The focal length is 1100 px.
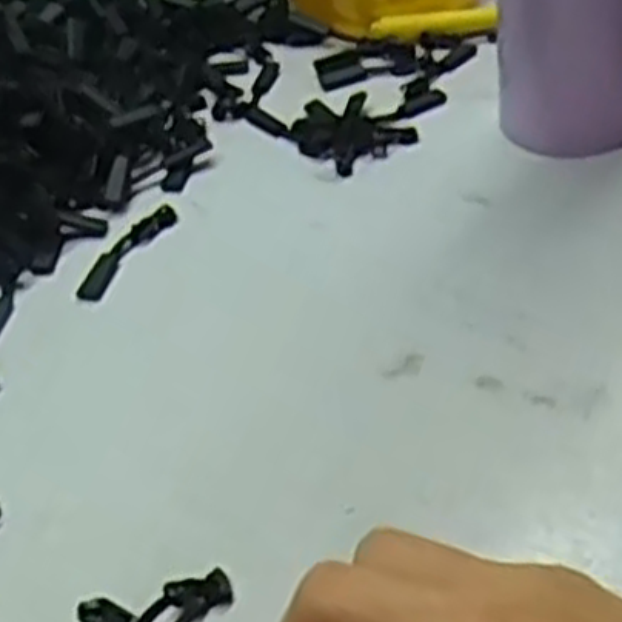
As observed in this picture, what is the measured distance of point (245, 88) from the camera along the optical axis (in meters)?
0.539

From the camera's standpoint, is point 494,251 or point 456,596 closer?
point 456,596

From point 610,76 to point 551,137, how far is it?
3.7 centimetres

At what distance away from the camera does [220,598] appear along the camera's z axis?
321mm

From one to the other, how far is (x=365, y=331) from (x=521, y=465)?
82mm

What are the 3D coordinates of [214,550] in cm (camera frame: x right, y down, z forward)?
(-2.8, 7.2, 33.5)

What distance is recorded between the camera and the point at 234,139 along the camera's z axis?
1.671 feet

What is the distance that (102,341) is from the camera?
419 mm

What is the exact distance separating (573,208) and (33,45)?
0.827 feet

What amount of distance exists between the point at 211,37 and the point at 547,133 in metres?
0.196

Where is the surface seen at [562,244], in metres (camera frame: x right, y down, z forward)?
(0.097, -0.026, 0.418)

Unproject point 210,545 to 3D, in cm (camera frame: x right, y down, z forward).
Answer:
(-3.0, 7.1, 33.6)

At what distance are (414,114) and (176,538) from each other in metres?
0.243

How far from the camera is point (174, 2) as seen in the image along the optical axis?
22.99 inches

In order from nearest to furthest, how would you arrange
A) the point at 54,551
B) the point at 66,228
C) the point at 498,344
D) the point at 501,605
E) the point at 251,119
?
the point at 501,605 < the point at 54,551 < the point at 498,344 < the point at 66,228 < the point at 251,119

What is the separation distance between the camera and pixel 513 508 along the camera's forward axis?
333 mm

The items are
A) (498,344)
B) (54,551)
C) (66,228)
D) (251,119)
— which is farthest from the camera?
(251,119)

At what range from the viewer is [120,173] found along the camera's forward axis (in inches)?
18.89

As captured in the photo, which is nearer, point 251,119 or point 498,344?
point 498,344

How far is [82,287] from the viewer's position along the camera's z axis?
1.439 feet

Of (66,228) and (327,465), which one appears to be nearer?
(327,465)

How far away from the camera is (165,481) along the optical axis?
36.2 centimetres

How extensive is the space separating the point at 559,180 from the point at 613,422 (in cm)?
14.2
